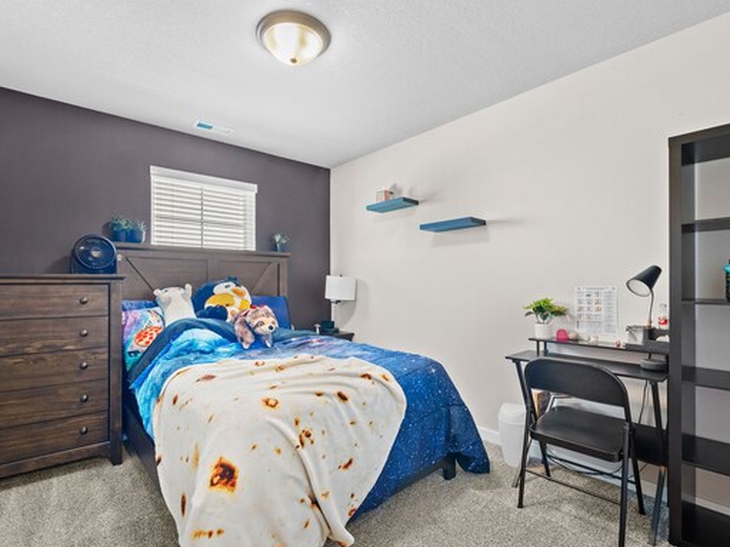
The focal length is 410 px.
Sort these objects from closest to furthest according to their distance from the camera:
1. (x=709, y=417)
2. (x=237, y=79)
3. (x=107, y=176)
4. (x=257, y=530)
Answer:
(x=257, y=530) < (x=709, y=417) < (x=237, y=79) < (x=107, y=176)

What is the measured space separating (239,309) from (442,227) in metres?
1.80

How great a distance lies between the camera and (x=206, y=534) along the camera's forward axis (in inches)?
52.7

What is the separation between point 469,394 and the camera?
10.8 feet

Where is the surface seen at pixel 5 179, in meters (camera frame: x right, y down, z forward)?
(-2.52, -0.66, 2.83)

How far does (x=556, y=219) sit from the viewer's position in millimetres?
2807

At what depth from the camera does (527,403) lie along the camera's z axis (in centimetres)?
229

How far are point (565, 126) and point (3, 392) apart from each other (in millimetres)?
3835

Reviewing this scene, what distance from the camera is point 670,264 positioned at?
1917mm

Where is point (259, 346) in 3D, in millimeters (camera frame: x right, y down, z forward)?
(-714, 492, 2754)

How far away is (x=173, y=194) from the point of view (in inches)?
143

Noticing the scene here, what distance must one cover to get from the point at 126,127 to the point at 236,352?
2199 mm

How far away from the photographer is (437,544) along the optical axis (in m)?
1.87

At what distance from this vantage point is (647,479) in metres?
2.34

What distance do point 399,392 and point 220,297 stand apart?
1.94 meters

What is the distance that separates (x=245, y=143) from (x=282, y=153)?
428 mm

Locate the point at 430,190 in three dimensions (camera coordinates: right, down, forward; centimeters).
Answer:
(59, -74, 364)

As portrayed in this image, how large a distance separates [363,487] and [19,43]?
3.03 metres

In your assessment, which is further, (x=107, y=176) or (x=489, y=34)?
(x=107, y=176)

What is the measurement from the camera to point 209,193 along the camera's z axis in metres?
3.87

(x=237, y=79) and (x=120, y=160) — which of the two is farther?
(x=120, y=160)

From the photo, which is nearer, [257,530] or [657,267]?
[257,530]

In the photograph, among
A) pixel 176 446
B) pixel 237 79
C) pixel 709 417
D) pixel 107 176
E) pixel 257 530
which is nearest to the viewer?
pixel 257 530
